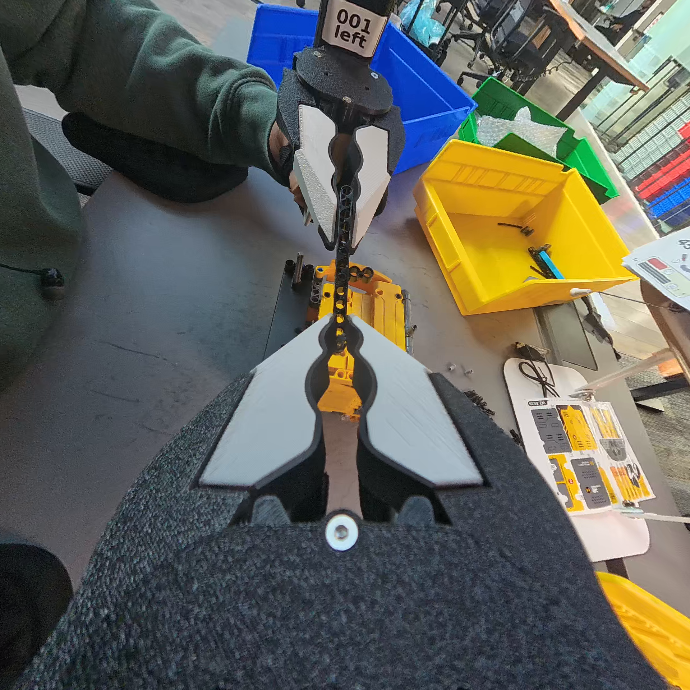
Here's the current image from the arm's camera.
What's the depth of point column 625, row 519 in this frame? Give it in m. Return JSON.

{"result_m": 0.341}

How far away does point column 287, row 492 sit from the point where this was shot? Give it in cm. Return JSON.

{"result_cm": 6.8}

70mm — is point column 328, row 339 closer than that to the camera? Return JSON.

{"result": false}

